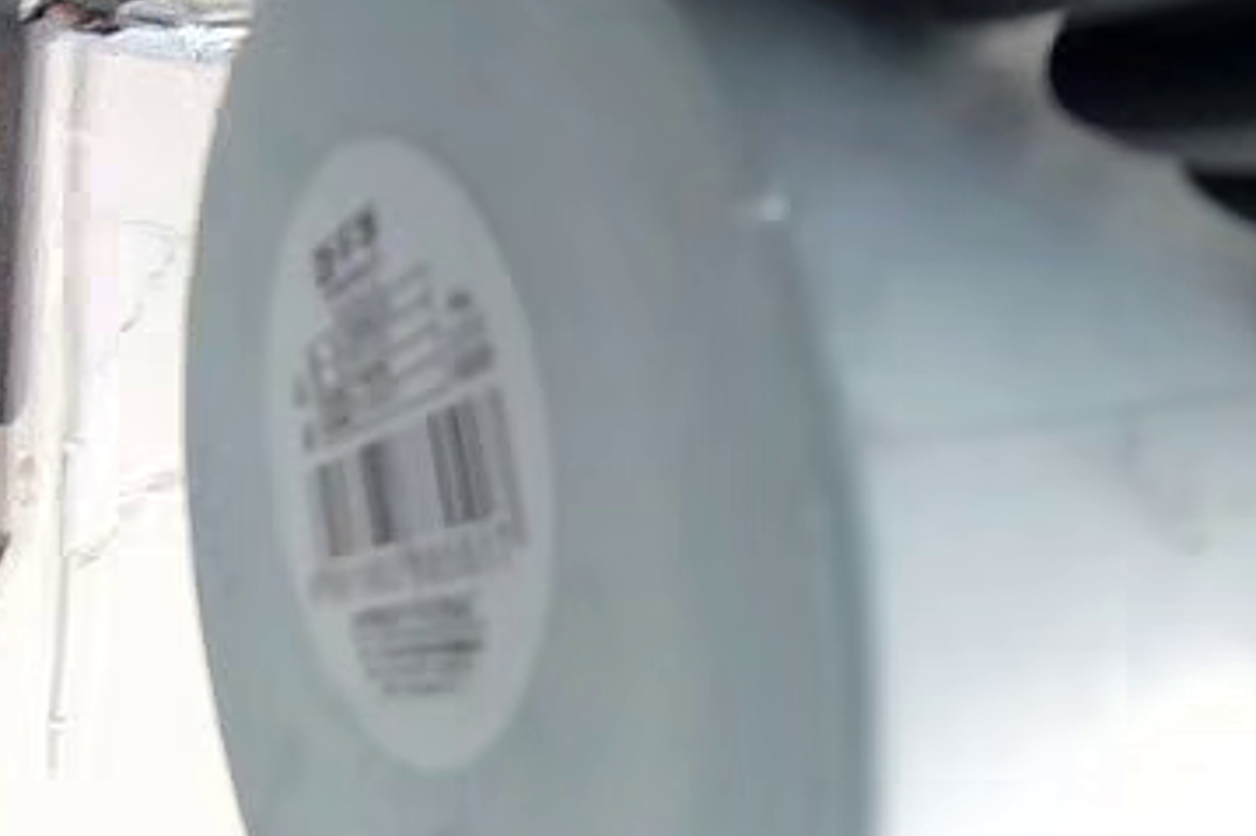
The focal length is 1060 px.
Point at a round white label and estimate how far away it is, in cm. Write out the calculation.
Pixel: (404, 379)
Endpoints: (375, 142), (449, 767)
Span in pixels = √((449 - 375)² + (767 - 142)²) = 629 px
Actual span ≈ 4.4 cm
Distance = focal length × actual span / span in pixels = 1060 × 4.4 / 629 = 7.4 cm
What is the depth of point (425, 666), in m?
0.075
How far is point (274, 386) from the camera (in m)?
0.089
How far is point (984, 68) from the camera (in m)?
0.064
